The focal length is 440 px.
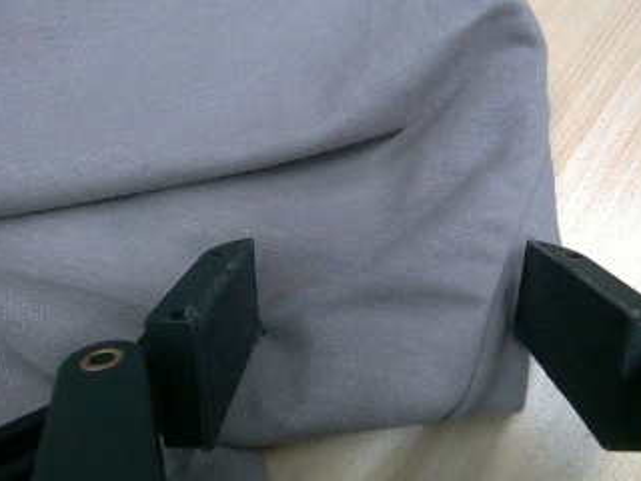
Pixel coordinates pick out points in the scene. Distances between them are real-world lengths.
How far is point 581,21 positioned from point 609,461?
13.8 centimetres

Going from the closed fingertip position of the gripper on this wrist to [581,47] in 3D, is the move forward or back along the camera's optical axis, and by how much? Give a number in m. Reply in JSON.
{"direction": "forward", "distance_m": 0.027}

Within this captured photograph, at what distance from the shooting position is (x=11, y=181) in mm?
105

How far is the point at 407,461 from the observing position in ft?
0.320

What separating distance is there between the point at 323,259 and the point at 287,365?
24 mm

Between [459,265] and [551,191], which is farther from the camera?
[551,191]

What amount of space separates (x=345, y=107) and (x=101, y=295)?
2.87 inches

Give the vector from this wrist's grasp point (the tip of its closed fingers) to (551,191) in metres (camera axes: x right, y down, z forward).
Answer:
(0.047, -0.021, 0.005)

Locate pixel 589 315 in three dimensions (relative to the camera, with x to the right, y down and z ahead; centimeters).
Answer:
(4.5, 1.3, 7.0)

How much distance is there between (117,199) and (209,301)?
2.08 inches

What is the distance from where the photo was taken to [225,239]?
102mm

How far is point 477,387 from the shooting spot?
0.097 metres

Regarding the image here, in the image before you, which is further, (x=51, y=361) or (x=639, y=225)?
(x=639, y=225)

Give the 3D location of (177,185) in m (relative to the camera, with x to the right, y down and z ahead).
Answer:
(-0.035, -0.013, 0.108)

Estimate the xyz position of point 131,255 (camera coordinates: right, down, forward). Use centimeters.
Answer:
(-4.3, 0.3, 10.2)

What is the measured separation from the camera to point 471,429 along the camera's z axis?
0.099 metres

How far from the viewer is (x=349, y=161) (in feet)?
0.364

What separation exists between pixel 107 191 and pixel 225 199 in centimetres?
2.8

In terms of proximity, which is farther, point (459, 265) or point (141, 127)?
point (141, 127)

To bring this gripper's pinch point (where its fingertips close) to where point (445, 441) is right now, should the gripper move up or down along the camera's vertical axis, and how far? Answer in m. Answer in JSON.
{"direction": "down", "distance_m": 0.039}

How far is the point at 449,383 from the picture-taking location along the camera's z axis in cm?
9.1

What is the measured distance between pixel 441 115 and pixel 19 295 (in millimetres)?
107

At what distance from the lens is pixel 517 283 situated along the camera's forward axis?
95 mm

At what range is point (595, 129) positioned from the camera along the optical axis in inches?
5.01

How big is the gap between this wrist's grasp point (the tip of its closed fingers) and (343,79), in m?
0.054
